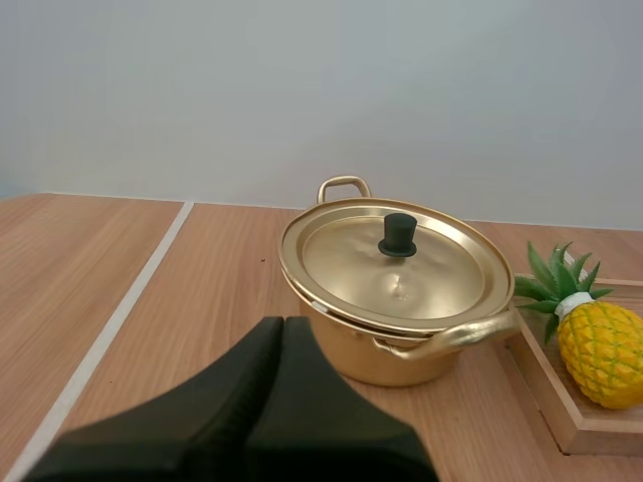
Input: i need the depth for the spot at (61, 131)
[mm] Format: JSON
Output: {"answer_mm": 444}
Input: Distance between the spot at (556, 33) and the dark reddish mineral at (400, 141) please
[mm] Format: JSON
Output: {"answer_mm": null}
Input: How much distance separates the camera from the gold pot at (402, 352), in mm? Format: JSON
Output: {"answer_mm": 229}
